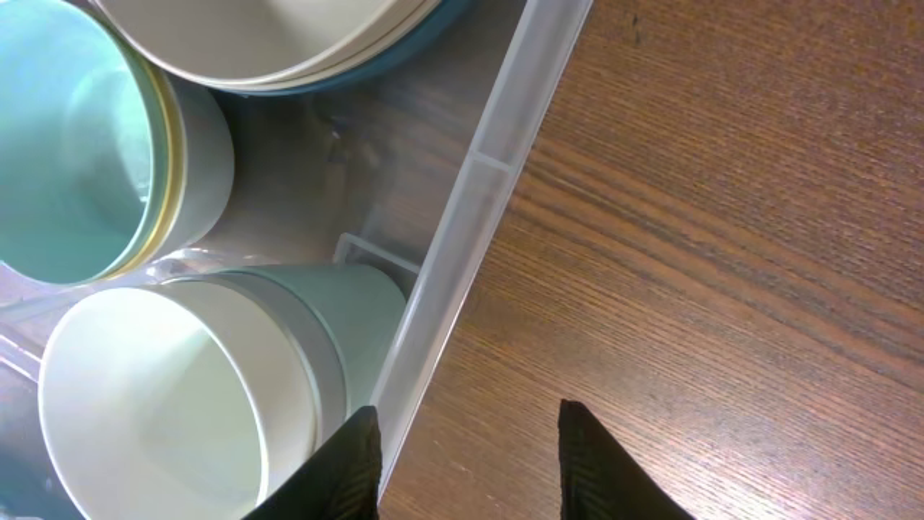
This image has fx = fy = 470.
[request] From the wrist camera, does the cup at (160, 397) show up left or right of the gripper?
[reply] left
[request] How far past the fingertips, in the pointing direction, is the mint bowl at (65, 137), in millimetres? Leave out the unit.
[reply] 173
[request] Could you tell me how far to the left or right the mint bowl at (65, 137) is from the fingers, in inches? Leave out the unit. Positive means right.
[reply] -8.1
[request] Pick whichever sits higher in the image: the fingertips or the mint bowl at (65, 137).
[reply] the mint bowl at (65, 137)
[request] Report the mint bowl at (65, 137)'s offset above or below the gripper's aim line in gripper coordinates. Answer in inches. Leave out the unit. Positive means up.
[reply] 1.1
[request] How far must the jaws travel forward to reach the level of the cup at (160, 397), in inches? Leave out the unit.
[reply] 1.6
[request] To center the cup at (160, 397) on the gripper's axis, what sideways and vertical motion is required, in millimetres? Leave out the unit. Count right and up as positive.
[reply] [-91, -27]
